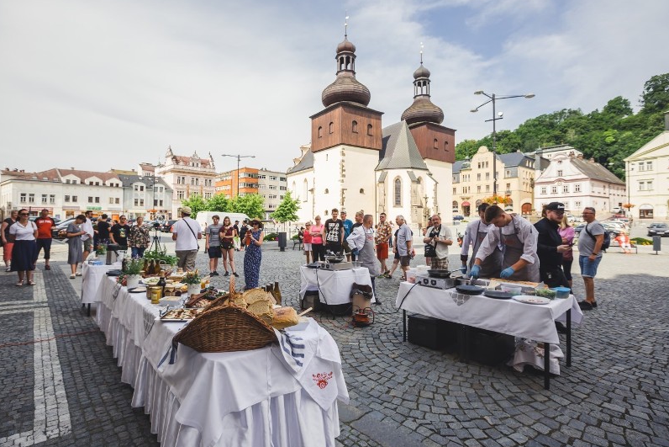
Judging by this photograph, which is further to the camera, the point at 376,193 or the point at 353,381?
the point at 376,193

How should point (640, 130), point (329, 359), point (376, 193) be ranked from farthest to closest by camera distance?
point (640, 130) → point (376, 193) → point (329, 359)

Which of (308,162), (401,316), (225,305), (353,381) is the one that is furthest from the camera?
(308,162)

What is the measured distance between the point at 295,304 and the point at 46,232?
8.47m

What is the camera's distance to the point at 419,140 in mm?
42910

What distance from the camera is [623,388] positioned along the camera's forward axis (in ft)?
12.0

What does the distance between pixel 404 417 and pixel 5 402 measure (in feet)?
12.5

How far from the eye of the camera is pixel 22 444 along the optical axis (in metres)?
2.67

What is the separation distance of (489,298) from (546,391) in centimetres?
105

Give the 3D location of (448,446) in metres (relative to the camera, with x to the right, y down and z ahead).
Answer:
(0.89, 1.74, 2.72)

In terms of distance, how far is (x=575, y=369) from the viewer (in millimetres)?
4140

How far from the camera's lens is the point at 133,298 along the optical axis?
3533 millimetres

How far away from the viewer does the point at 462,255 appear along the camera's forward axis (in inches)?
284

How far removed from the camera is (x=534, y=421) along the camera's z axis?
3084 millimetres

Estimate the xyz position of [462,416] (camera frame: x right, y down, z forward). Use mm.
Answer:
(1160, 1745, 3157)

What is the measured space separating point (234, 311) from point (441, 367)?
10.1 ft

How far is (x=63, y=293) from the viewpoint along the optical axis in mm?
7858

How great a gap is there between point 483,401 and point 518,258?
7.48 feet

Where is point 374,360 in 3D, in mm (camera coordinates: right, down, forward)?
(506, 1746, 4408)

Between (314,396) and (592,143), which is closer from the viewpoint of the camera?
(314,396)

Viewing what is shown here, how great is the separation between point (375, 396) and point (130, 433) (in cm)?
221

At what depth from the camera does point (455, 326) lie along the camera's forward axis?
4.87m

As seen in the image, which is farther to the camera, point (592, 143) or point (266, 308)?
point (592, 143)
